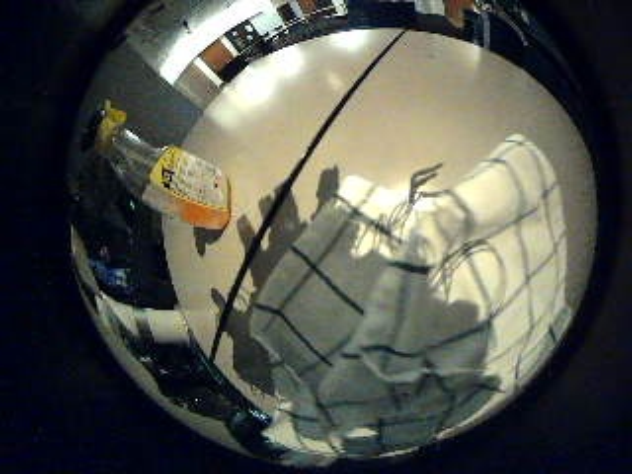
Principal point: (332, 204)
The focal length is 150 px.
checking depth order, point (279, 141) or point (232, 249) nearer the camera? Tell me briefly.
Point (232, 249).
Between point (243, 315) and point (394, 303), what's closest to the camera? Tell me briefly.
Closer: point (394, 303)
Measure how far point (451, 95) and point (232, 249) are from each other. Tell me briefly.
Straight line: 12.6 inches.
